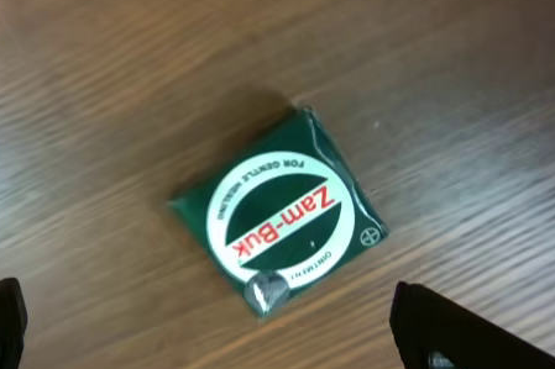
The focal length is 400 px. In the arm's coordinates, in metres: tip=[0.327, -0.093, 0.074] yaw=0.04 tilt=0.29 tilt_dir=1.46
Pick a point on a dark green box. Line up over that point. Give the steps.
Dark green box: pixel (281, 220)
Going straight down, the gripper lands at: (212, 220)
Error right in the image ≈ 0.027 m
Error up in the image ≈ 0.001 m
Image right, in the arm's axes = (cos(yaw), sin(yaw)) = (cos(0.04), sin(0.04)) = (0.999, 0.040)
Image up, in the arm's axes = (-sin(yaw), cos(yaw)) = (-0.040, 0.999)
Move = error right × image right + error up × image up = 0.027 × (0.999, 0.040) + 0.001 × (-0.040, 0.999) = (0.027, 0.002) m
Target = tip + move = (0.327, -0.093) + (0.027, 0.002) = (0.354, -0.091) m
Distance to move = √(0.027² + 0.002²) = 0.027 m
Lined up before moving (within 0.02 m)? 0.027 ≥ 0.02, so no
